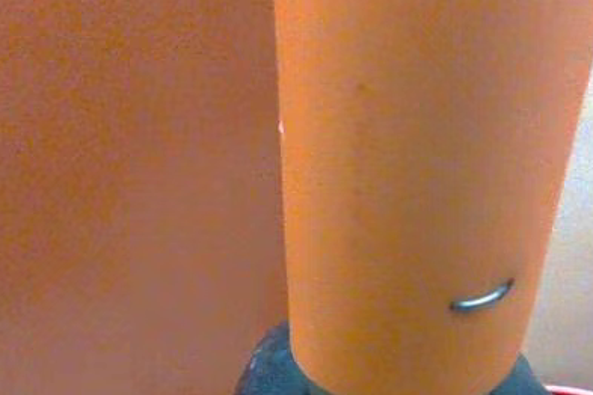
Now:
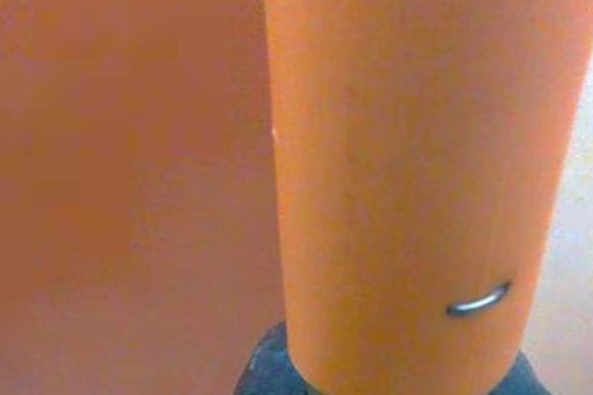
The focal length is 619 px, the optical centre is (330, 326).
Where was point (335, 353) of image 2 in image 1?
moved
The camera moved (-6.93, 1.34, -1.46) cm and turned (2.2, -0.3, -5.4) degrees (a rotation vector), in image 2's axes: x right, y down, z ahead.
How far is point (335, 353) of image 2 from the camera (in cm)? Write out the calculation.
Match in image 1: it moved, so can't triangulate
Estimated depth ≈ 5.8 cm
